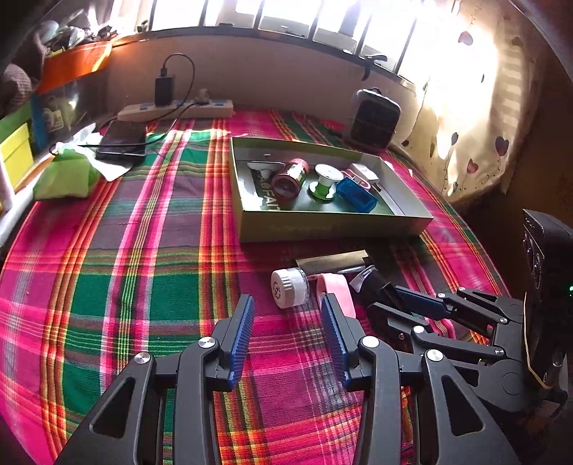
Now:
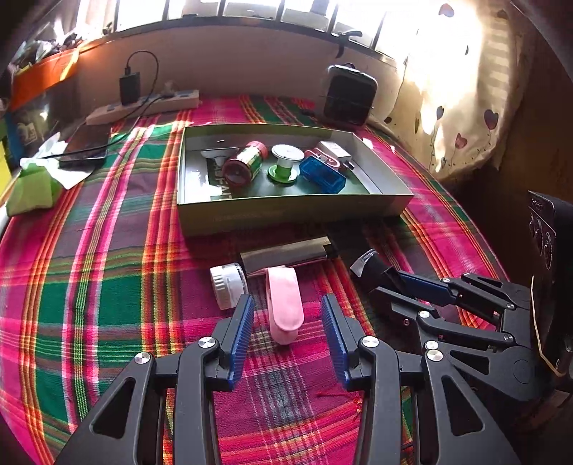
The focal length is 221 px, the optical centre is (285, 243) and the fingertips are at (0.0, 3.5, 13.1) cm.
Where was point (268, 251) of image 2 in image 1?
[318, 259]
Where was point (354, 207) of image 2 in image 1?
[381, 226]
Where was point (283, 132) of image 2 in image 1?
[320, 152]
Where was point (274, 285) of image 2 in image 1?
[328, 288]
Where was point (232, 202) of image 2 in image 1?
[286, 214]
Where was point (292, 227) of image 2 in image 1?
[333, 240]
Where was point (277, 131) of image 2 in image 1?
[314, 150]
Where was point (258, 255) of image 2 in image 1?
[310, 263]
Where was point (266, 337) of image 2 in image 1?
[319, 334]
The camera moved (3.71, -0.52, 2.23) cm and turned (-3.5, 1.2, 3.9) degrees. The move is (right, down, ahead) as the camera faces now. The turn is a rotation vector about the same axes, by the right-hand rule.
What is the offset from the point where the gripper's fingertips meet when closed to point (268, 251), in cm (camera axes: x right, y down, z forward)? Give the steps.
In image 1: (318, 259)
Lens distortion: small
Without the rotation = (318, 259) rotated by (3.5, -1.2, -3.9) degrees = (314, 243)
Disparity in x = 314 - 268 = 46 px
Pixels from centre = 314 - 285 = 29 px
Depth = (focal length * move right - pixels from centre * move ahead) / disparity = (221 * 3.71 - 29 * 2.23) / 46 = (819.91 - 64.67) / 46 = 755.24 / 46 = 16.4 cm
Right of the camera = (x - centre x) * depth / focal length = (268 - 285) * 16.4 / 221 = -1.3 cm
Down from the camera = (y - centre y) * depth / focal length = (251 - 243) * 16.4 / 221 = 0.6 cm
Offset = (right, down, depth) - fingertips = (-1.3, 0.6, 16.4) - (0.0, 3.5, 13.1) = (-1.3, -2.9, 3.3) cm
Is that point where the fingertips would close? no
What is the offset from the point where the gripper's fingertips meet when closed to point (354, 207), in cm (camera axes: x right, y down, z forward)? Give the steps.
In image 1: (381, 226)
Lens distortion: too large to triangulate
Depth ≈ 20.1 cm
Right of the camera ≈ 6.5 cm
Down from the camera ≈ -3.4 cm
Offset = (right, down, depth) - fingertips = (6.5, -3.4, 20.1) - (0.0, 3.5, 13.1) = (6.5, -6.9, 7.0) cm
Is that point where the fingertips would close? no
